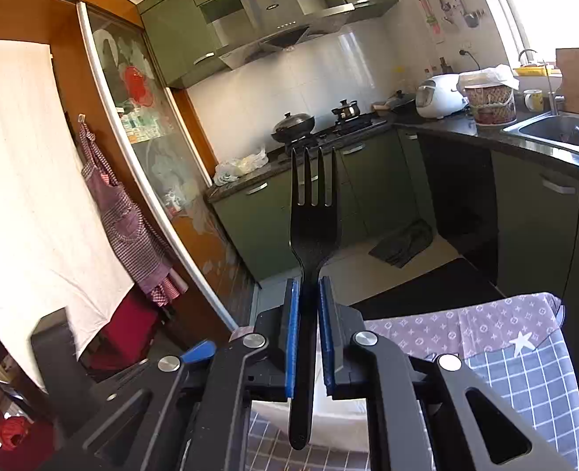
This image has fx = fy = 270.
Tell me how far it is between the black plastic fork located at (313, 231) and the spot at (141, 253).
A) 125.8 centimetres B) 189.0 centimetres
A
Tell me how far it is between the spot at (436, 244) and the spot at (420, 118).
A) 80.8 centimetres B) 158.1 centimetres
A
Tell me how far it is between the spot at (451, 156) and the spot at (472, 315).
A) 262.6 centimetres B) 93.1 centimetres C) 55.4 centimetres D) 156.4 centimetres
B
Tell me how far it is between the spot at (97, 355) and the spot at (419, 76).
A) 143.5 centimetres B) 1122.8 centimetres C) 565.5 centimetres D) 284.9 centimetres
D
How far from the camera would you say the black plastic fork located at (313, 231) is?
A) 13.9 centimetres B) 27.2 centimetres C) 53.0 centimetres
A
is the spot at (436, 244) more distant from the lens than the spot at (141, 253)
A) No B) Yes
B
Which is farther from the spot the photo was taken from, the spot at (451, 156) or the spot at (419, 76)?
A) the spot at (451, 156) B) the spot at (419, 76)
B
